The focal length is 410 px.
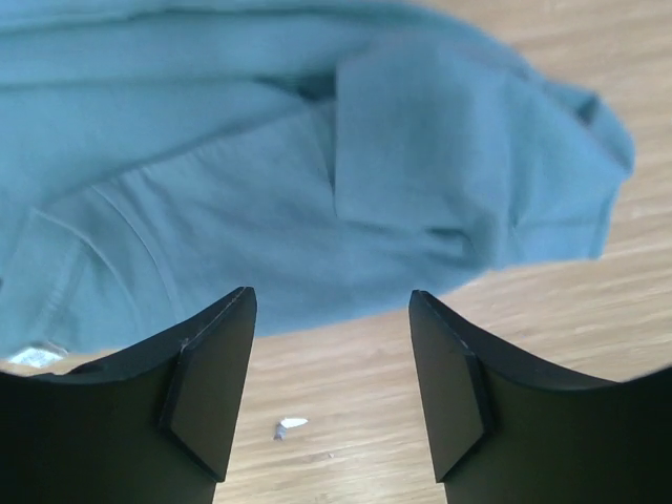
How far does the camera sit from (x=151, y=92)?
0.210 metres

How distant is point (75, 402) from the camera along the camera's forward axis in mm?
48

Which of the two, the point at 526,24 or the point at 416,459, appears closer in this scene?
the point at 526,24

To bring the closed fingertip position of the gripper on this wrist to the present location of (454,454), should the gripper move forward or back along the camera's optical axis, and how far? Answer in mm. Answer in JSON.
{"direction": "back", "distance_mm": 58}

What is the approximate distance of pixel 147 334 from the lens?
22.2 cm

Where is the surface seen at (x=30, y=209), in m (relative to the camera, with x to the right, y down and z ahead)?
(-0.151, -0.021, 0.200)

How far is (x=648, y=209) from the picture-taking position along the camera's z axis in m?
0.238

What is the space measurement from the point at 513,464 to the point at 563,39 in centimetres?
22.6

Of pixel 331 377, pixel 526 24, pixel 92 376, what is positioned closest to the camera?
pixel 92 376

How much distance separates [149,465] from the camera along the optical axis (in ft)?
0.228

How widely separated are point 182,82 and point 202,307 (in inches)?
4.61

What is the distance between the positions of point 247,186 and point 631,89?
0.216 meters

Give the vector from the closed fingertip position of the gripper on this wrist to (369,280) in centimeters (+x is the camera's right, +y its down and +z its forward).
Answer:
(2.0, -0.2, 7.9)

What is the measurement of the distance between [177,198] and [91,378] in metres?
0.171

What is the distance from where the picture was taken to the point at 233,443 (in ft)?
0.871

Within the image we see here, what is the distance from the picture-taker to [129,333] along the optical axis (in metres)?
0.223

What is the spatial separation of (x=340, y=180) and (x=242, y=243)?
2.59 inches

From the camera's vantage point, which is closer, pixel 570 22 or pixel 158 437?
pixel 158 437

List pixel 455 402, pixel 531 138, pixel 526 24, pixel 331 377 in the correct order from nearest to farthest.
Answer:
pixel 455 402 → pixel 531 138 → pixel 526 24 → pixel 331 377

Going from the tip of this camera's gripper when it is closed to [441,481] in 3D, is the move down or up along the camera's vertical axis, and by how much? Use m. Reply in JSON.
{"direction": "down", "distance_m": 0.039}

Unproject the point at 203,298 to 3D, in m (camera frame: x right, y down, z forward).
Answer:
(-0.072, 0.025, 0.220)

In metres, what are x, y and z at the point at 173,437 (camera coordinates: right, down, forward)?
(-0.030, 0.034, 0.075)

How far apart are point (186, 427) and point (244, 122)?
169 mm

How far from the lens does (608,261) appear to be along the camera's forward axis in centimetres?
24.5

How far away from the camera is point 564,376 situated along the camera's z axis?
0.237 ft

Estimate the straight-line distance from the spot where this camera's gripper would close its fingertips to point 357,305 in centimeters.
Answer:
8.2

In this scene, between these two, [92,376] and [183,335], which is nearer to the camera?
[92,376]
